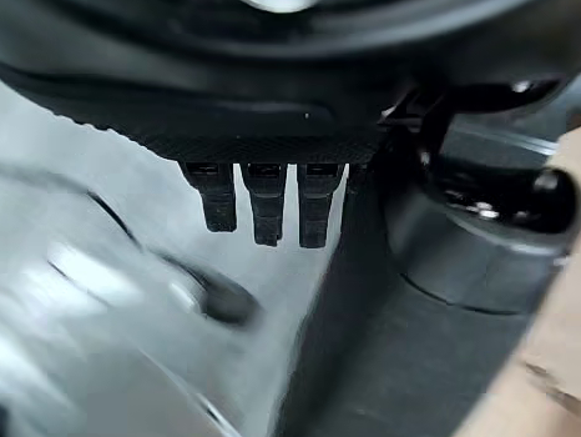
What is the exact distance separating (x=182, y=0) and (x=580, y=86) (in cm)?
5.4

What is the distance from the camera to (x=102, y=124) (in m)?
0.065

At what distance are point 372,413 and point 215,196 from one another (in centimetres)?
9.9

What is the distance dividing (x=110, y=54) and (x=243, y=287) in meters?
0.489

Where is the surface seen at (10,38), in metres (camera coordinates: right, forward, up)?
(-0.033, 0.047, 0.021)

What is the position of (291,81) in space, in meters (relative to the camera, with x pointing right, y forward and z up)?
(0.000, 0.050, 0.018)

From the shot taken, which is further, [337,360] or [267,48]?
[337,360]

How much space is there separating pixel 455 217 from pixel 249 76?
33 mm

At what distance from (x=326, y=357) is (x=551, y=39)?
0.063 meters

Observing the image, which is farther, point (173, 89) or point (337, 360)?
point (337, 360)

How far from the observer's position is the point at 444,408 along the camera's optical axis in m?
0.068

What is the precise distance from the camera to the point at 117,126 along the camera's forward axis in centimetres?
6.5

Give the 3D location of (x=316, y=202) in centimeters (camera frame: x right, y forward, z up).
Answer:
(1.0, 15.0, 0.6)

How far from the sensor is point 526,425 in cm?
48.2

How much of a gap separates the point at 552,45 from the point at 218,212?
13.2cm

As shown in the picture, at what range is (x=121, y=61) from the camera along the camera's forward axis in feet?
0.157

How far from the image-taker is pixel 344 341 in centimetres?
7.0

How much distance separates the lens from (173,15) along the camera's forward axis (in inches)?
1.69

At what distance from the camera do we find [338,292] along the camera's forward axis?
74 mm

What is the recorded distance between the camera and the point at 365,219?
2.55 inches

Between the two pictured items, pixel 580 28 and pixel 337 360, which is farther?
pixel 337 360
